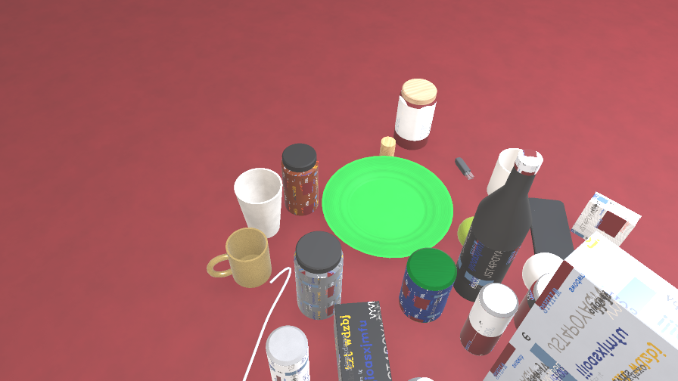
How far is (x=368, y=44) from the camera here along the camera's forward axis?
1.301 meters

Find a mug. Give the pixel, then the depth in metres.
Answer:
[245, 249], 0.852 metres

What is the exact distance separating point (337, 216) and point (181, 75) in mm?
567

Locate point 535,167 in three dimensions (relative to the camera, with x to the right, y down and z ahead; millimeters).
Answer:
(239, -28, 611)

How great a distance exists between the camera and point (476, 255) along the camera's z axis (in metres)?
0.740

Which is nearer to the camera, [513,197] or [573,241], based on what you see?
[513,197]

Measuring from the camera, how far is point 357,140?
1.064m

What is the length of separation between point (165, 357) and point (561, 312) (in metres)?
0.554

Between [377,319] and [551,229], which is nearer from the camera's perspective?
[377,319]

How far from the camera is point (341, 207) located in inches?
36.75

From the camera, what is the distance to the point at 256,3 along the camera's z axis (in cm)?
141.9

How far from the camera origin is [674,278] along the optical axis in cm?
86.1

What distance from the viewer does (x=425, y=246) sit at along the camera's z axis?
34.37 inches

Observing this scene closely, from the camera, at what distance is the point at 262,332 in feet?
2.542

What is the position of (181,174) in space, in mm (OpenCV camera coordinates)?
(-311, -32, 990)

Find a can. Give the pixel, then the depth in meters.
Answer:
(288, 354), 0.619 meters

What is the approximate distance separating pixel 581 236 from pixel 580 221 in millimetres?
35

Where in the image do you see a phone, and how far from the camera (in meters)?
(550, 227), 0.915 meters

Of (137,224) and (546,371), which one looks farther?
(137,224)

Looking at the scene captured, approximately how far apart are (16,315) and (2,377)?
0.099m

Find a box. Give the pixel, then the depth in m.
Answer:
(605, 220), 0.855 m
